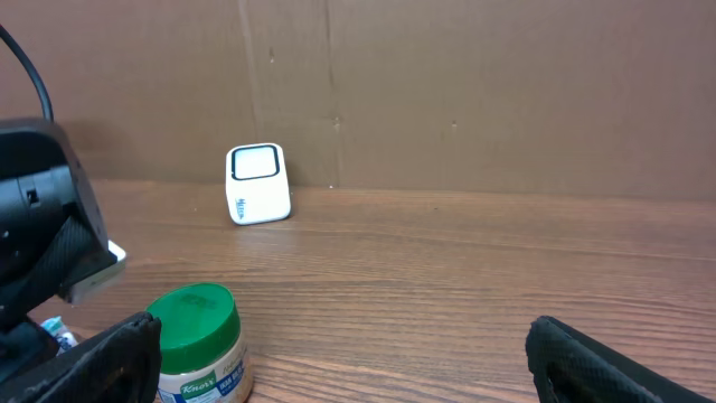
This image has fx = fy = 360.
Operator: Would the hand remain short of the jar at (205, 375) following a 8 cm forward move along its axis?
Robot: yes
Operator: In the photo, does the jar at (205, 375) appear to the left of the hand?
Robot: yes
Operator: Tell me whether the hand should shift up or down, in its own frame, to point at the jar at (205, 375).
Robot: down
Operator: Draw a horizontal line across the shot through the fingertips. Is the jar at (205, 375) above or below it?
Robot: below
